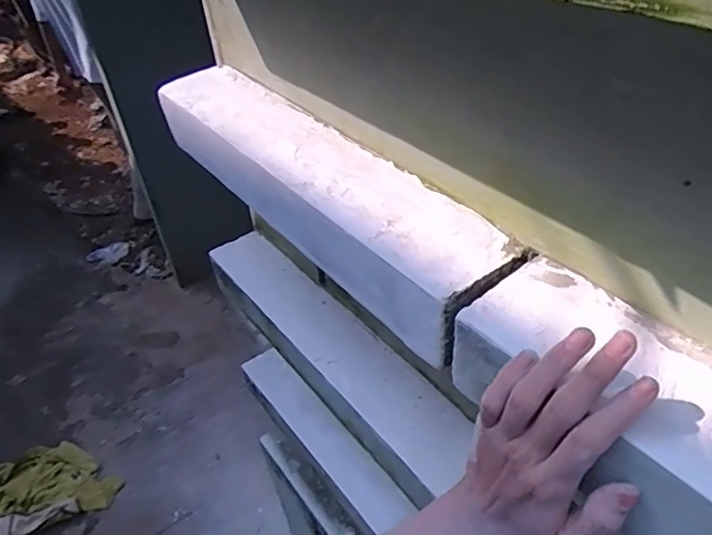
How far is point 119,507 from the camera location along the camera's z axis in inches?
66.76

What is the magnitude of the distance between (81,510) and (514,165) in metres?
1.786

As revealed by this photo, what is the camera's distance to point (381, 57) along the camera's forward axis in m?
0.467

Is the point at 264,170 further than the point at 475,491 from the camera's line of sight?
Yes

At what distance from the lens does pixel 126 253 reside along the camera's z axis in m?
2.744

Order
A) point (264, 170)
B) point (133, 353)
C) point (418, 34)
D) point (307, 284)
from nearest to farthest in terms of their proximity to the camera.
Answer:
point (418, 34)
point (264, 170)
point (307, 284)
point (133, 353)

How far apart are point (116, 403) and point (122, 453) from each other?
202mm

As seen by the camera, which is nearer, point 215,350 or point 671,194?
point 671,194

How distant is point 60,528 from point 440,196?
1.703m

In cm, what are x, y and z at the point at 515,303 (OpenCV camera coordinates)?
(10.6, 2.4, 36.7)

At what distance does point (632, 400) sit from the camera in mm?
280

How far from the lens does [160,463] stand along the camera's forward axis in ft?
5.944

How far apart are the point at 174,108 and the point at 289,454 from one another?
80.7cm

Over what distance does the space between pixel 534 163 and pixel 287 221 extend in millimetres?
263

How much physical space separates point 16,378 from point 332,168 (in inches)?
81.47

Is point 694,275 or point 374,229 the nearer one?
point 694,275

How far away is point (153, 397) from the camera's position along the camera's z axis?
1999mm

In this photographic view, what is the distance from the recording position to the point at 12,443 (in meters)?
1.799

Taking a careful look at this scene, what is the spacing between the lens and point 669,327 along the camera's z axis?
0.338m

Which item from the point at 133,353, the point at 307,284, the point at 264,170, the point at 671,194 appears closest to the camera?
the point at 671,194

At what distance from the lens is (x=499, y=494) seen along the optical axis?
34.5cm

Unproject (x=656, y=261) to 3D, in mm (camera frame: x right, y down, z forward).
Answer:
(178, -4, 327)

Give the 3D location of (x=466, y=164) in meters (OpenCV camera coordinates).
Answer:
(0.086, -0.080, 0.433)
